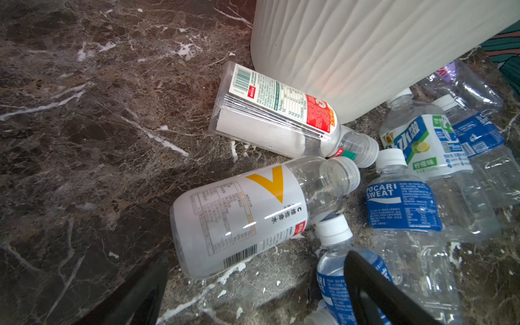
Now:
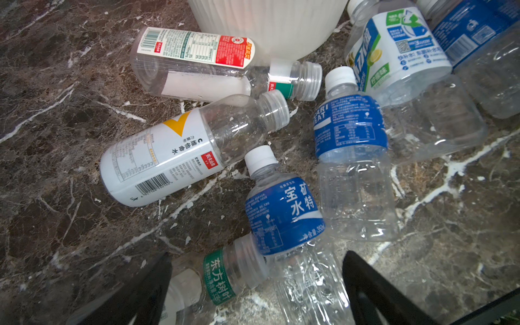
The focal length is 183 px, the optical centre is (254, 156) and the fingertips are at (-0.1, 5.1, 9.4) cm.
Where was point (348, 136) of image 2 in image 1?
[420, 220]
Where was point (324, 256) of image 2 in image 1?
out of view
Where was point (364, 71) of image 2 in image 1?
[406, 154]
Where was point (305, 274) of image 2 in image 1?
out of view
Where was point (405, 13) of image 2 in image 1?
[442, 119]
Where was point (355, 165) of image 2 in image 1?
[427, 249]
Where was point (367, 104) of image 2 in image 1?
[429, 192]
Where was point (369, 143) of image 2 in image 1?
[438, 230]
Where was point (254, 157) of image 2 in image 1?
[335, 228]
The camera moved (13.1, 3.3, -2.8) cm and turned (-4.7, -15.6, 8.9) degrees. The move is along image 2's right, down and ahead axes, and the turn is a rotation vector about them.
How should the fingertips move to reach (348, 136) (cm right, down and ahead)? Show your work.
Match in image 1: (420, 220)
Lens distortion: small
With the camera's turn undone = (420, 220) rotated by (4.7, 15.6, -8.9) degrees = (549, 185)
Disparity in x = 549 - 348 = 201 px
Pixels from centre = 549 - 254 = 295 px
Depth = (focal length * move right - pixels from centre * move ahead) / disparity = (183 * 13.1 - 295 * (-2.8)) / 201 = (2397.3 - (-826)) / 201 = 3223.3 / 201 = 16.0 cm
Right of the camera = (x - centre x) * depth / focal length = (348 - 254) * 16.0 / 183 = 8.2 cm
Down from the camera = (y - centre y) * depth / focal length = (136 - 156) * 16.0 / 183 = -1.7 cm
Offset = (right, down, depth) - fingertips = (8.2, -1.7, 16.0) - (-0.1, 5.1, 9.4) = (8.3, -6.8, 6.6) cm
Between the fingers? no
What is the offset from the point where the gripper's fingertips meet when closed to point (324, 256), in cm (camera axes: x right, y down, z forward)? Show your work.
Match in image 1: out of view, so can't triangulate
Depth by eye: about 14.4 cm
Right of the camera: about 5.5 cm
Down from the camera: about 7.3 cm
Offset = (right, down, depth) - fingertips = (5.5, 7.3, 14.4) - (-0.1, 5.1, 9.4) = (5.6, 2.2, 5.0) cm
Between the fingers? no
